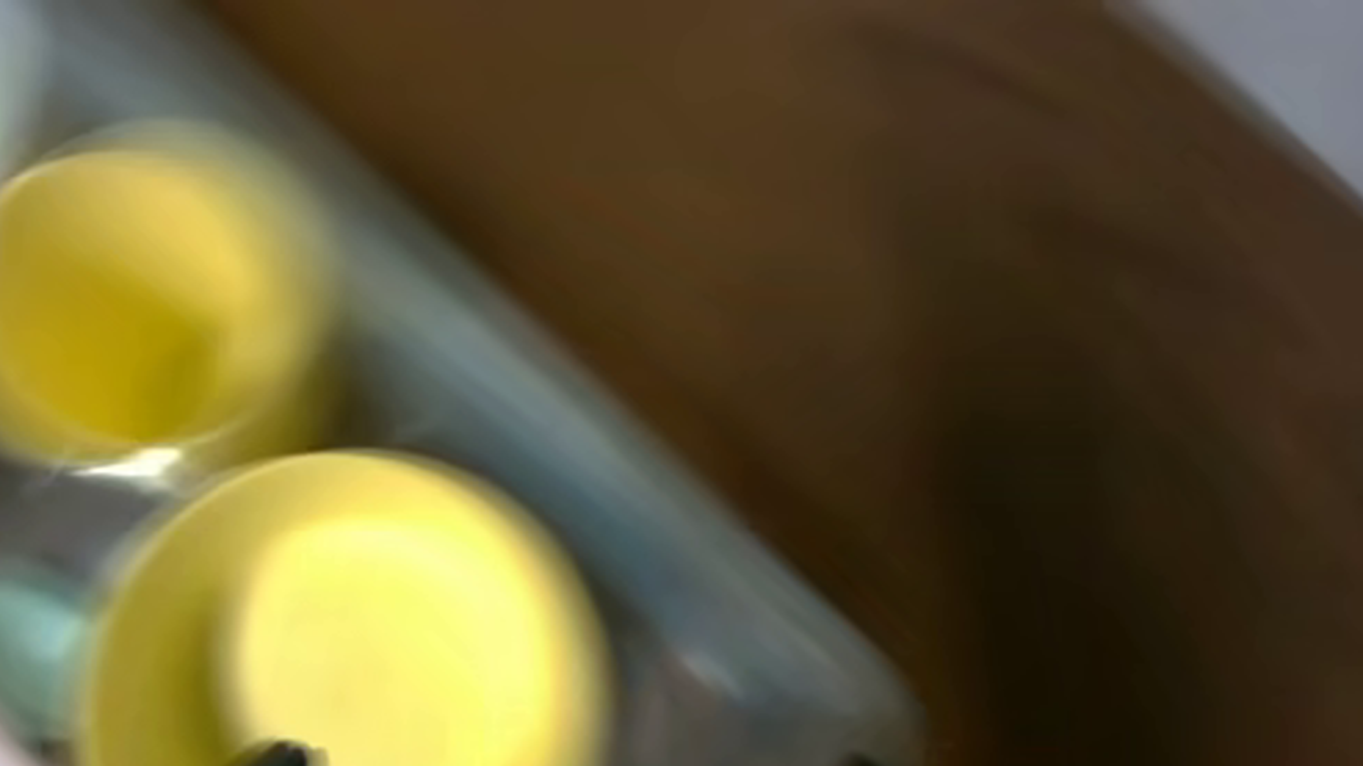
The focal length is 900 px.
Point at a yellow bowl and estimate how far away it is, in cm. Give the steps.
Position in the image: (120, 344)
Opposite edges: (115, 459), (138, 126)
Apparent size = √((138 - 115)² + (459 - 126)²) = 334 px
Actual size ≈ 7.9 cm
Depth = focal length × actual size / apparent size = 900 × 7.9 / 334 = 21.3 cm
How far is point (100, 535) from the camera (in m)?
0.28
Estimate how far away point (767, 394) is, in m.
0.31
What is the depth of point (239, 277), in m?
0.21
